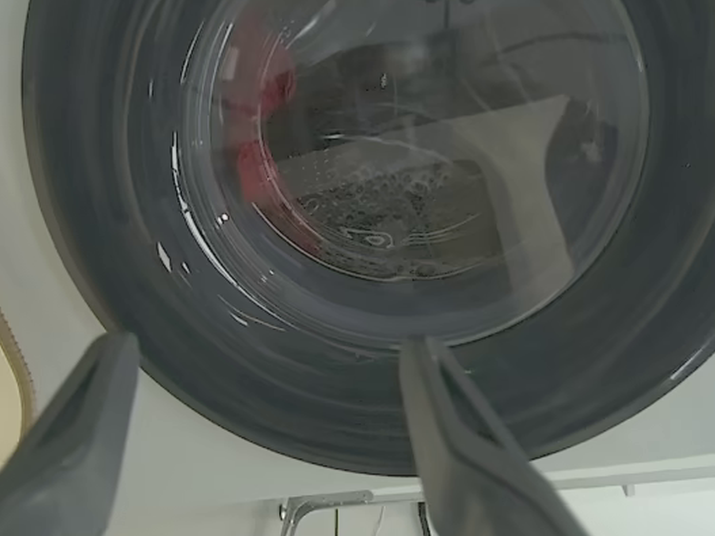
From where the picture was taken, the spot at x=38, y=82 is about 38 cm away.
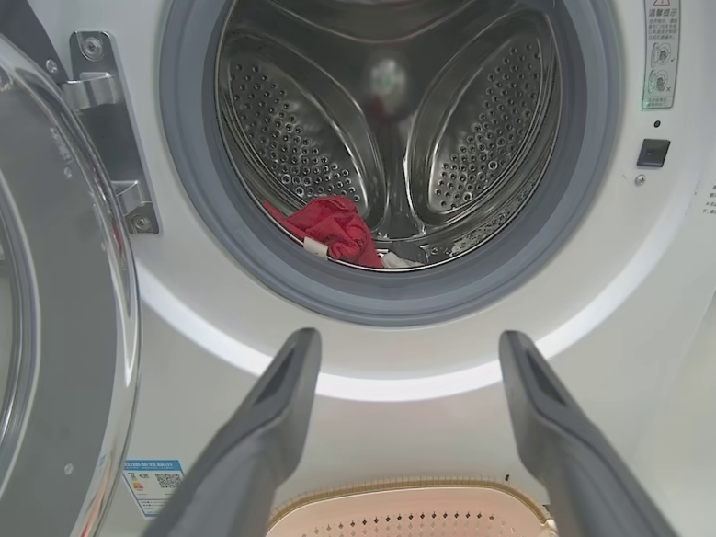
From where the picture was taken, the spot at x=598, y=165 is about 32 cm away.
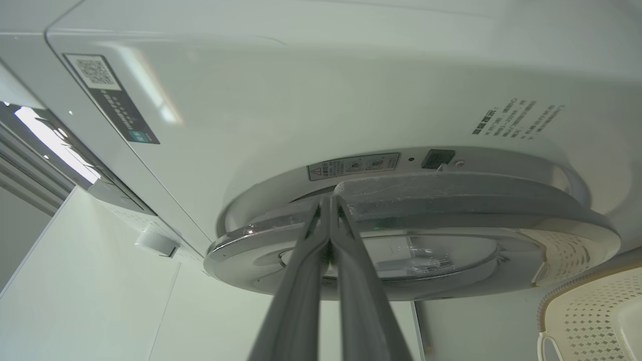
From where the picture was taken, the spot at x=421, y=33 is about 10 cm away.
